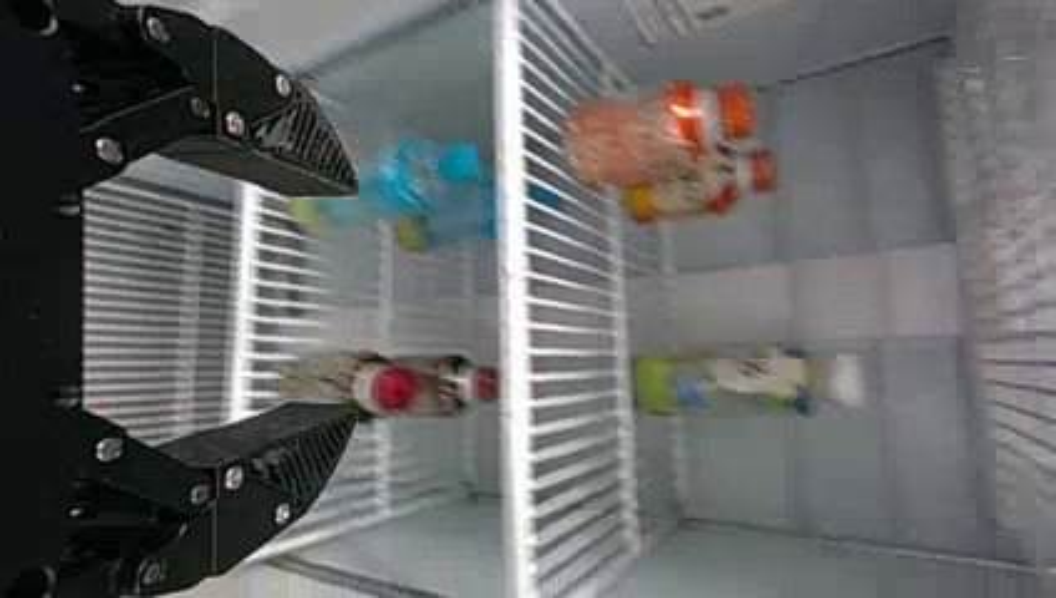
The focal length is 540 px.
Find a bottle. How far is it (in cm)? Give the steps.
Position in the image: (638, 140)
Endpoints: (566, 154), (753, 111)
Apparent size = sqrt((753 - 566)**2 + (154 - 111)**2) = 192 px
Real size ~ 13.1 cm
Depth = focal length * real size / apparent size = 540 * 13.1 / 192 = 36.8 cm
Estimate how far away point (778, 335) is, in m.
0.569
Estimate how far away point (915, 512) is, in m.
0.509
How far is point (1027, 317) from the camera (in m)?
0.351
